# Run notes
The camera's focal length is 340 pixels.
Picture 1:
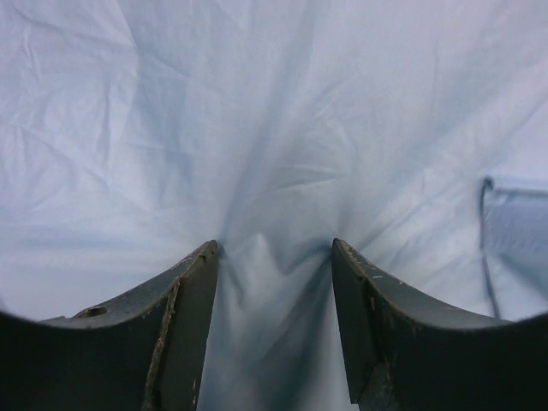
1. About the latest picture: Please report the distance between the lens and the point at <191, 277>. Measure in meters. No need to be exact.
0.10 meters
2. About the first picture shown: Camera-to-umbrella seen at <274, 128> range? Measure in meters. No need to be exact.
0.15 meters
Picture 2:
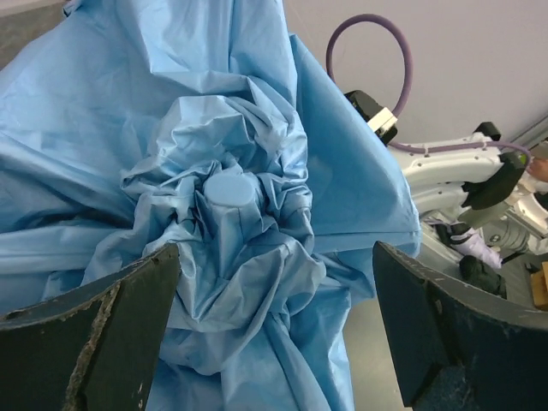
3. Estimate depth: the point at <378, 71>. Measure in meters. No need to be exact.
0.71 meters
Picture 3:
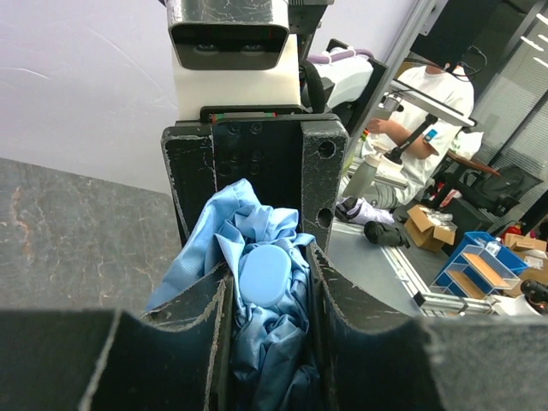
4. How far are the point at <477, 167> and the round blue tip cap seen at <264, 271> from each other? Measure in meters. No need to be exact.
3.88 meters
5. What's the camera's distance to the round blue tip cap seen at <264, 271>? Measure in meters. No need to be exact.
0.11 meters
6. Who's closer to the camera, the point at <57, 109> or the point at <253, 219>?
the point at <253, 219>
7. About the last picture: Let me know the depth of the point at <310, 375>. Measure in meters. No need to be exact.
0.10 meters
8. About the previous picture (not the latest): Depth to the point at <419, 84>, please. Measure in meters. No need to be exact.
0.70 meters
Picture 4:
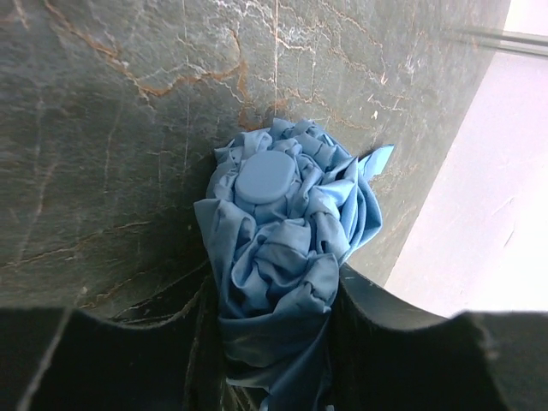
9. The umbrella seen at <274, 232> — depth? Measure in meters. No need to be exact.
0.09 meters
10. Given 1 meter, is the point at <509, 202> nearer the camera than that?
yes
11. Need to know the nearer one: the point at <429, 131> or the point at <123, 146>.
the point at <123, 146>
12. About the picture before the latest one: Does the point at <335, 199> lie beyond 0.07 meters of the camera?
yes
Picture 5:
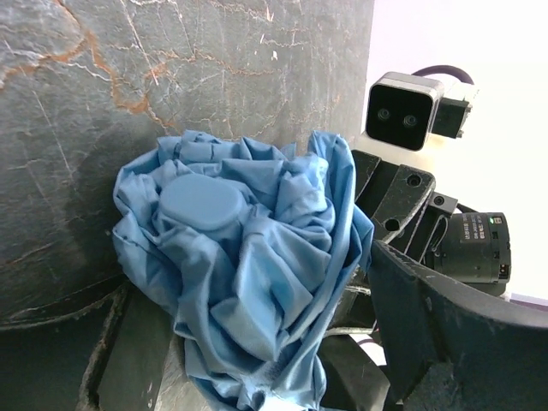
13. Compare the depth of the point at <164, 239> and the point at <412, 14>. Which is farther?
the point at <412, 14>
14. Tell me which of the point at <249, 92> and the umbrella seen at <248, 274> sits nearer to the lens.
the umbrella seen at <248, 274>
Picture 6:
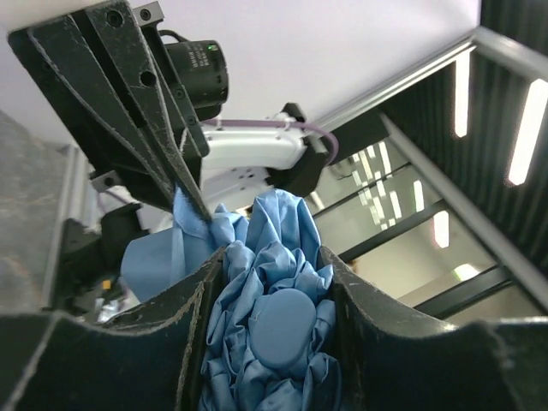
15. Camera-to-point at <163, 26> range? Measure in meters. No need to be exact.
0.60 meters
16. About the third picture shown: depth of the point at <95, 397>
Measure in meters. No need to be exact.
0.03 meters
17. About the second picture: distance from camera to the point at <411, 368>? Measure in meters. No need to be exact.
0.10 meters
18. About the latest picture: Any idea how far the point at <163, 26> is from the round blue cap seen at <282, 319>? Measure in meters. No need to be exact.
0.65 meters
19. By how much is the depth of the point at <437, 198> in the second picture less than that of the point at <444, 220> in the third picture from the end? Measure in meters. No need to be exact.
0.16 meters
